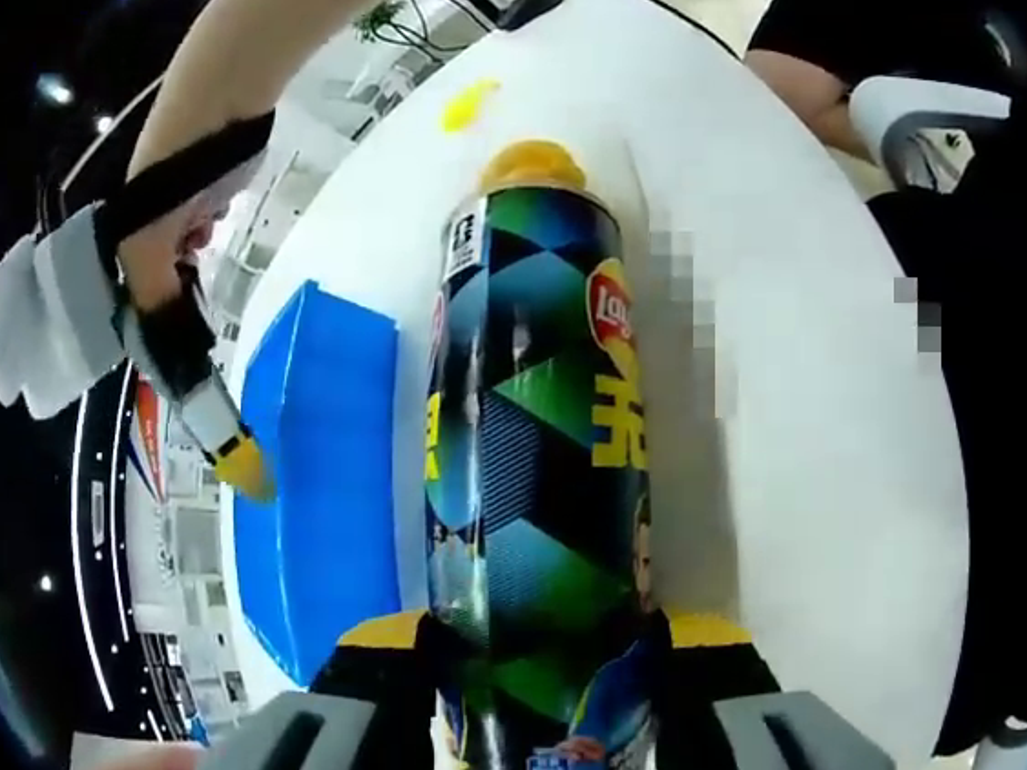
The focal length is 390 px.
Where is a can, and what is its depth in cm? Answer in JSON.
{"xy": [539, 488], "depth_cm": 8.6}
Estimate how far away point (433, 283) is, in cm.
23.0
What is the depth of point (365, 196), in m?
0.37
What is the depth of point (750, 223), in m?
0.12
